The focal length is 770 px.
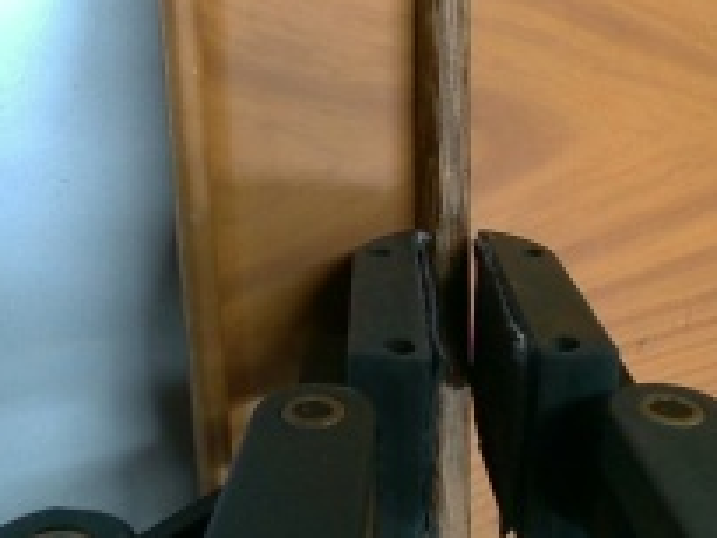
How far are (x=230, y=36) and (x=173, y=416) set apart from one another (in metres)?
0.047

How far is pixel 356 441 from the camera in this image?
2.67 inches

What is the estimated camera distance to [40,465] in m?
0.090

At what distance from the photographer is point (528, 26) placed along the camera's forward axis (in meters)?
0.112

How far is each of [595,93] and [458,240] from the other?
43 millimetres

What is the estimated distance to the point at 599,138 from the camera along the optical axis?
123 millimetres

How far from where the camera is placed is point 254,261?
3.77 inches

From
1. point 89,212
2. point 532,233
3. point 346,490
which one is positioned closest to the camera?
point 346,490

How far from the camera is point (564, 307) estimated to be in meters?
0.083

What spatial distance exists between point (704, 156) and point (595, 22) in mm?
38

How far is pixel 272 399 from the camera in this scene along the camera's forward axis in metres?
0.074

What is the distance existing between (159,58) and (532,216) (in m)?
0.060

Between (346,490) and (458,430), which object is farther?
(458,430)

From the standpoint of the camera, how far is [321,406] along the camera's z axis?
74 millimetres

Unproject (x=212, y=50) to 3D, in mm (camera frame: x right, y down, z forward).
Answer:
(-16, -25, 89)

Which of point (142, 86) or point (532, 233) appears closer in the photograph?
point (142, 86)

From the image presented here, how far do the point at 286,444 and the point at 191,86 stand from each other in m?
0.040

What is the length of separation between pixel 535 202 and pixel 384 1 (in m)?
0.039

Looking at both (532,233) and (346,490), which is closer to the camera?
(346,490)

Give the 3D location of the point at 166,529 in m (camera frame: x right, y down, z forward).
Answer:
(-0.017, 0.023, 0.067)

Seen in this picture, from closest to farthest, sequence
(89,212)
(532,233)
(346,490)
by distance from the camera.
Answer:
(346,490) → (89,212) → (532,233)

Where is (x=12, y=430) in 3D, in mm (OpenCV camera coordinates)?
(-39, 18, 88)

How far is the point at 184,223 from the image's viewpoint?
0.087m
